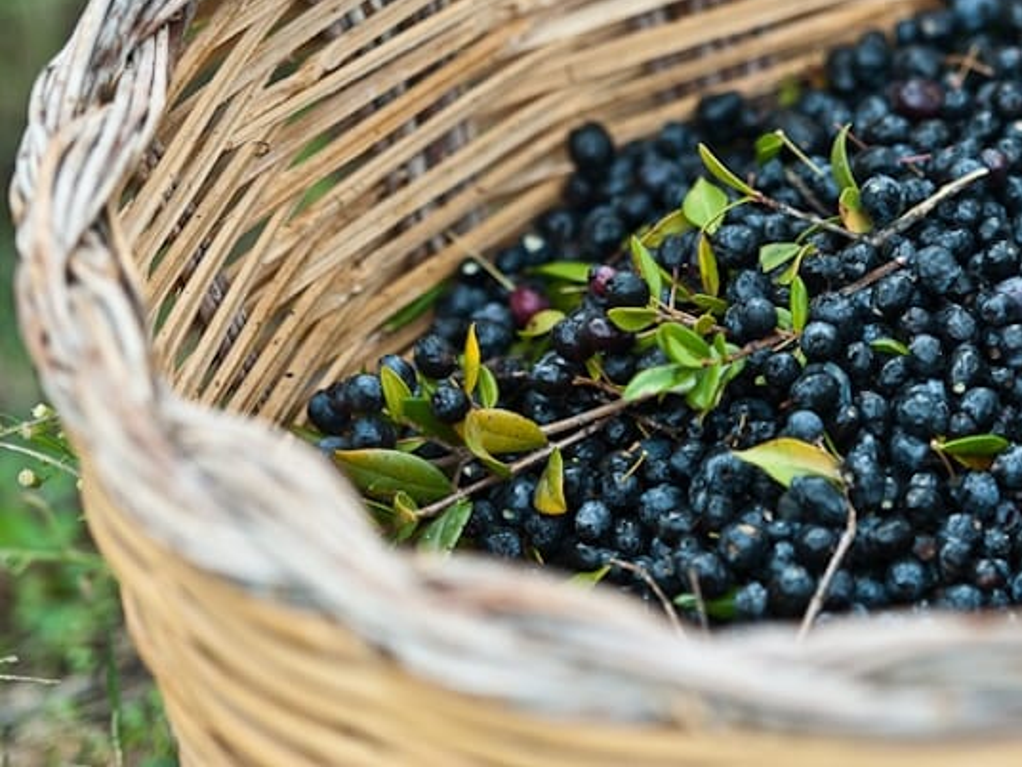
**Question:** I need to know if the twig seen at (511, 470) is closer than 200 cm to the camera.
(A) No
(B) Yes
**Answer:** (B)

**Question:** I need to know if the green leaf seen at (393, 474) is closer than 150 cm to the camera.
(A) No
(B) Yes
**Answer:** (B)

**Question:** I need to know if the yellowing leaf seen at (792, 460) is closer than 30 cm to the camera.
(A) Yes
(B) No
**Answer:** (B)

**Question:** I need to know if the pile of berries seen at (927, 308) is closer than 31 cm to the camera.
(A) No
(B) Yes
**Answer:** (A)

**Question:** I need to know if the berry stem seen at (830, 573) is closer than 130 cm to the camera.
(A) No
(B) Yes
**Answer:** (B)

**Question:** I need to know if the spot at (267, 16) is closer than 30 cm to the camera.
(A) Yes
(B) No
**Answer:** (B)

